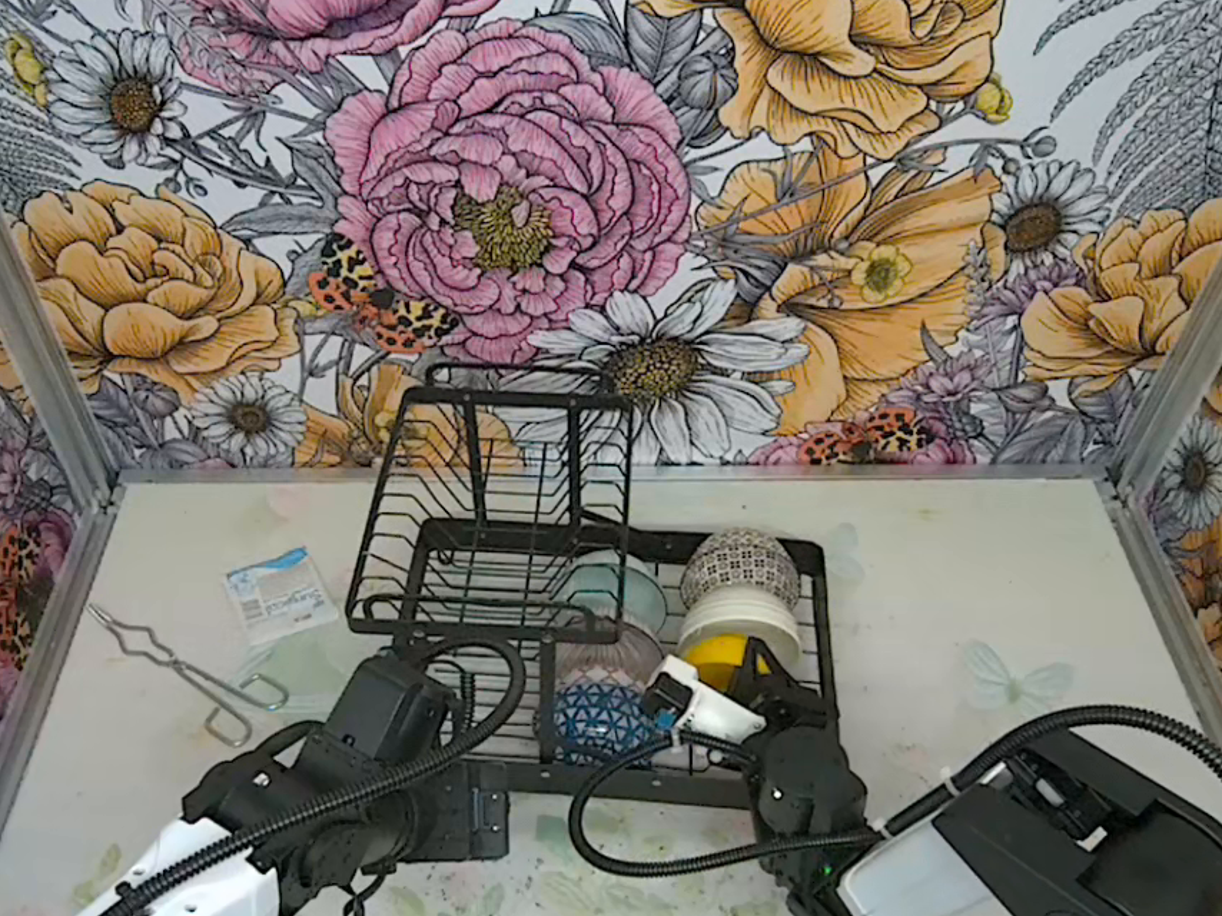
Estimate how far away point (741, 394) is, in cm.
120.3
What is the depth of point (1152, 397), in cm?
119.7
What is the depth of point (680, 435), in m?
1.250
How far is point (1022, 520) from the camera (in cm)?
121.8
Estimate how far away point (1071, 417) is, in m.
1.233
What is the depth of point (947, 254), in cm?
106.7
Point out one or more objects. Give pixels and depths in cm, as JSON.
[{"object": "small blue white packet", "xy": [276, 596], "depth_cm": 112.0}, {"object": "metal wire tongs", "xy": [258, 687], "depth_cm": 105.8}]
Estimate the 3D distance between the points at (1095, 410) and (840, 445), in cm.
28.3
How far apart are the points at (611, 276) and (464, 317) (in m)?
0.158
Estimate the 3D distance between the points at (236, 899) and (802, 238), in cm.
81.2
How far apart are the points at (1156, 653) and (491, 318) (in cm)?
75.6
